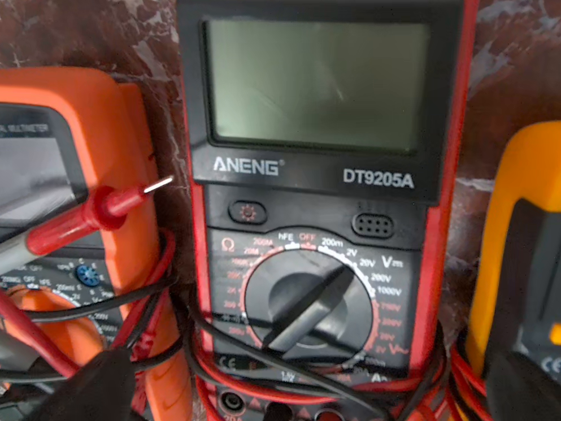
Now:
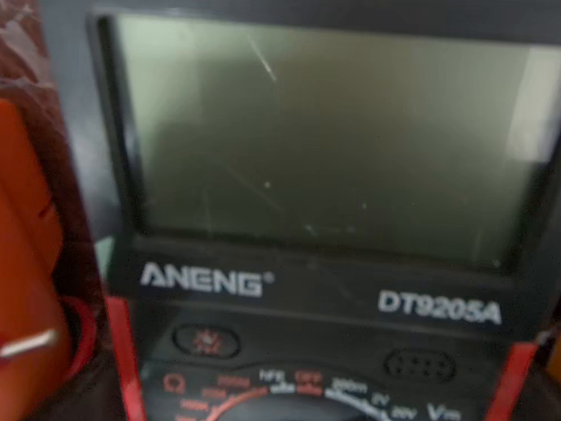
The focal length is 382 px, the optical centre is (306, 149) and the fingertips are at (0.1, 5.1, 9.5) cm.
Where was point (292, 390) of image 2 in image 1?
[298, 247]
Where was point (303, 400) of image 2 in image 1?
[304, 255]
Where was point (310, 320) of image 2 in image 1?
[305, 191]
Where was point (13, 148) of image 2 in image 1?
[139, 113]
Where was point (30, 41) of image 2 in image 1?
[151, 51]
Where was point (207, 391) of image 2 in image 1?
[247, 250]
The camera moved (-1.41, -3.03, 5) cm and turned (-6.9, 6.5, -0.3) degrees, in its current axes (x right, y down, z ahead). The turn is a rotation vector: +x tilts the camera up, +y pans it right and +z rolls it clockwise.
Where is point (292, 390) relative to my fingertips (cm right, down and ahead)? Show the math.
Same point in image 1: (298, 247)
Lens distortion: small
With the camera's turn undone = (298, 247) rotated by (6.9, -6.5, 0.3) degrees = (255, 200)
Disparity in y = 200 - 390 = -190 px
Pixels from centre = 200 - 149 = 51 px
Depth = (focal length * move down - pixels from centre * move ahead) / disparity = (382 * (-3.03) - 51 * 5) / (-190) = (-1157.46 - 255) / (-190) = -1412.46 / (-190) = 7.4 cm
Right of the camera ≈ -0.3 cm
Down from the camera ≈ 4.4 cm
Offset = (right, down, depth) - fingertips = (-0.3, 4.4, 7.4) - (0.1, 5.1, 9.5) = (-0.4, -0.7, -2.1) cm
Is that point where the fingertips would close? maybe
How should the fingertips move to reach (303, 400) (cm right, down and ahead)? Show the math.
Same point in image 1: (304, 255)
Lens distortion: small
With the camera's turn undone = (304, 255) rotated by (6.9, -6.5, 0.3) degrees = (261, 207)
Disparity in y = 207 - 400 = -193 px
Pixels from centre = 207 - 149 = 58 px
Depth = (focal length * move down - pixels from centre * move ahead) / disparity = (382 * (-3.03) - 58 * 5) / (-193) = (-1157.46 - 290) / (-193) = -1447.46 / (-193) = 7.5 cm
Right of the camera ≈ -0.1 cm
Down from the camera ≈ 4.6 cm
Offset = (right, down, depth) - fingertips = (-0.1, 4.6, 7.5) - (0.1, 5.1, 9.5) = (-0.2, -0.5, -2.0) cm
Is that point where the fingertips would close? maybe
